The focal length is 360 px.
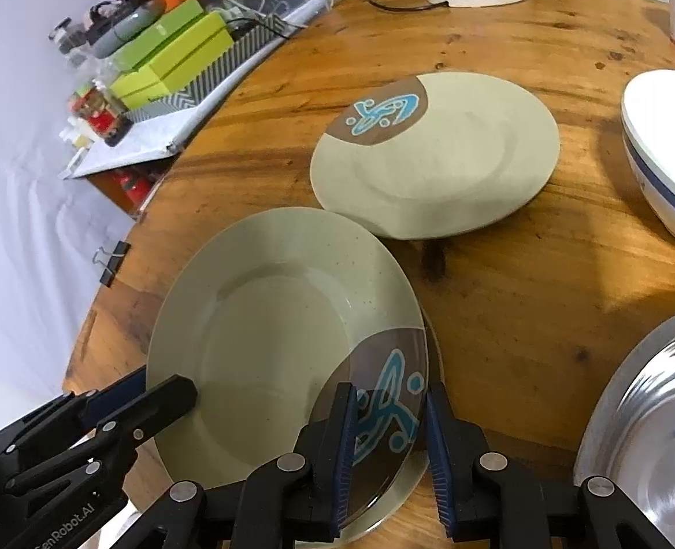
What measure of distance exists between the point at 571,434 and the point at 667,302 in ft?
0.262

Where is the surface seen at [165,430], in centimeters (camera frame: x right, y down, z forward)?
(-9.1, 7.7, 15.6)

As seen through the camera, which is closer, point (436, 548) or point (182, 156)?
point (436, 548)

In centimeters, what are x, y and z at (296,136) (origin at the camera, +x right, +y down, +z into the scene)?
(-3.7, -11.7, 28.6)

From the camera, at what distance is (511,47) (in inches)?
9.80

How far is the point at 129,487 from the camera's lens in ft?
0.620

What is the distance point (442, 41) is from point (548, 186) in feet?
0.729

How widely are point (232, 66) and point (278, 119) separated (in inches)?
10.46

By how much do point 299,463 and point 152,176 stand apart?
1.091m

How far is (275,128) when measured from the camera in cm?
30.7

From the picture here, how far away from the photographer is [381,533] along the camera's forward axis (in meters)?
0.121

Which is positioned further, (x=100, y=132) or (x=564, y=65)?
(x=100, y=132)

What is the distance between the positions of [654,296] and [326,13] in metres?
0.605

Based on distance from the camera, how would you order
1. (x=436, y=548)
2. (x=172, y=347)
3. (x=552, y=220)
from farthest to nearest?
(x=172, y=347)
(x=552, y=220)
(x=436, y=548)

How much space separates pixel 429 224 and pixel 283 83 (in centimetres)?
29.4

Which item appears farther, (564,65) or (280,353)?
(564,65)

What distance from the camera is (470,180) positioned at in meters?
0.180

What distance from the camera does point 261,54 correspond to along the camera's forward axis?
1.665ft

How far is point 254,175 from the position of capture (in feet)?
0.921

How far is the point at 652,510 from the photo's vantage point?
0.238ft

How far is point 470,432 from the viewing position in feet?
0.279

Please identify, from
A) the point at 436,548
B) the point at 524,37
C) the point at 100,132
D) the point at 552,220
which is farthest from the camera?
the point at 100,132

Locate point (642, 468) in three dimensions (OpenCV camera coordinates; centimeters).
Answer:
(11.7, 7.5, 8.4)
